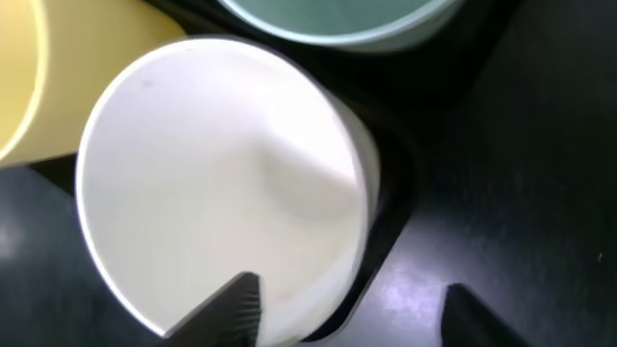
How far in front of the tool tip does the yellow cup sit along the approach axis, ignoring sideways offset? Roughly is fine.
Roughly 0.04 metres.
Must the end effector translate rightward to align with the yellow cup? Answer yes or no.
No
